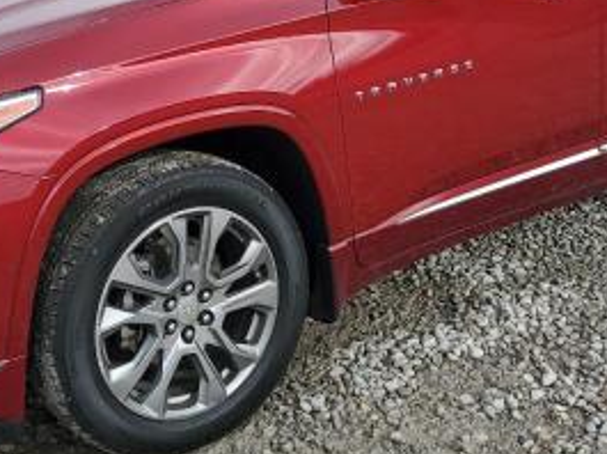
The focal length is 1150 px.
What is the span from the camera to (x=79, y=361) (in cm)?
289

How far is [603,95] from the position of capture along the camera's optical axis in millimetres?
3896

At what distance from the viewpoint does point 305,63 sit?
3.14 metres

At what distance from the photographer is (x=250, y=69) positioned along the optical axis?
9.98 ft

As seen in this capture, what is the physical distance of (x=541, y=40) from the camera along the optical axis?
143 inches

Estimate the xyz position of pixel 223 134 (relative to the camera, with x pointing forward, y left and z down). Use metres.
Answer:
(3.19, 0.22, -0.26)

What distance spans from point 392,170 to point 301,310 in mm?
495

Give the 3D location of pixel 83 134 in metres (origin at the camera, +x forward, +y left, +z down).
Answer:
(2.78, 0.54, -0.23)

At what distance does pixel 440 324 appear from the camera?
3.93m

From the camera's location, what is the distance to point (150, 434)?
3.06 metres

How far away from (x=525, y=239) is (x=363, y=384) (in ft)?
4.40

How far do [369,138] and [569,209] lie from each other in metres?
1.90

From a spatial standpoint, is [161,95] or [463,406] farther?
[463,406]

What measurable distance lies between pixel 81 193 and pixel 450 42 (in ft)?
4.02

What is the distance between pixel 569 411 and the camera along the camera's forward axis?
11.1 feet

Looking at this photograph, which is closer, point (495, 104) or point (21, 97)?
point (21, 97)

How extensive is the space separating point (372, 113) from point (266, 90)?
0.38m

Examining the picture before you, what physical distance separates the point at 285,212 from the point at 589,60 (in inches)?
50.7

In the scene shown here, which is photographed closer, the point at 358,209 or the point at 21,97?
the point at 21,97

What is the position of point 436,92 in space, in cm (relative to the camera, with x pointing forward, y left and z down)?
(342, -40, -40)

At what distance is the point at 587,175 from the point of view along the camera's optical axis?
398 centimetres
